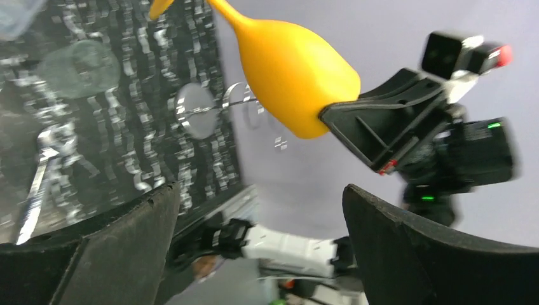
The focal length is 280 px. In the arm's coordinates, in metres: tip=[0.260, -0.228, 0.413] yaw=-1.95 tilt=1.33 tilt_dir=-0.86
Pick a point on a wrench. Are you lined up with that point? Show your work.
Wrench: at (56, 138)
Where the gripper would land if lowered vertically: left of the image
Gap right in the image ~ 0.086 m
Gap up in the image ~ 0.085 m
Image right, in the arm's axes = (cos(yaw), sin(yaw)) = (cos(-1.95), sin(-1.95)) = (-0.370, -0.929)
Image up, in the arm's axes = (-sin(yaw), cos(yaw)) = (0.929, -0.370)
Move = gap right * image right + gap up * image up = 0.086 * (-0.370, -0.929) + 0.085 * (0.929, -0.370) = (0.047, -0.111) m
New position = tip + move = (0.260, -0.228) + (0.047, -0.111) = (0.307, -0.339) m
Distance to move = sqrt(0.047**2 + (-0.111)**2) = 0.121 m
Lined up (within 0.02 m)? 0.121 >= 0.02, so no
